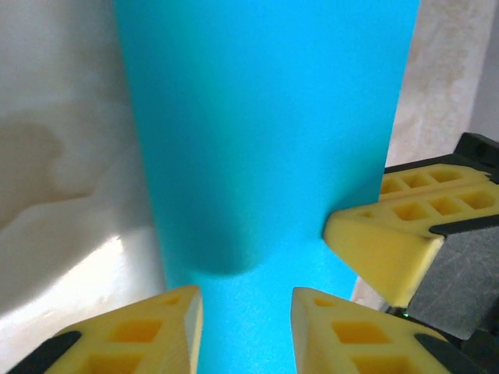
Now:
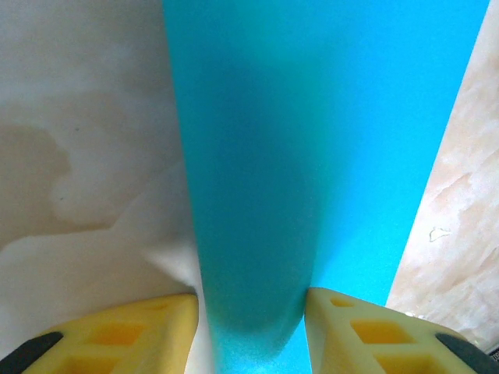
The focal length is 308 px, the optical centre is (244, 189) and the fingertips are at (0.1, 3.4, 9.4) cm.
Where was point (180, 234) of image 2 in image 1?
[139, 199]
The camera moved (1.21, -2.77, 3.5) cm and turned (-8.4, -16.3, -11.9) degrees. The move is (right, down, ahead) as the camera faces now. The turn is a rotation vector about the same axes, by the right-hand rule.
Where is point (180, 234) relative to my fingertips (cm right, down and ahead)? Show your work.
In image 1: (139, 199)
Lens distortion: small
Without the rotation = (139, 199) rotated by (8.4, 16.3, 11.9) degrees = (234, 142)
Shift in y = 142 − 234 = -92 px
Pixels from centre = 142 − 189 = -47 px
Depth = (focal length × move down − pixels from centre × move ahead) / shift = (308 × (-2.77) − (-47) × 3.5) / (-92) = (-853.16 − (-164.5)) / (-92) = -688.66 / (-92) = 7.5 cm
Right of the camera = (x − centre x) × depth / focal length = (180 − 244) × 7.5 / 308 = -1.6 cm
Down from the camera = (y − centre y) × depth / focal length = (234 − 189) × 7.5 / 308 = 1.1 cm
Offset = (right, down, depth) − fingertips = (-1.6, 1.1, 7.5) − (0.1, 3.4, 9.4) = (-1.7, -2.3, -1.9) cm
Would the fingertips close on that exact spot? no
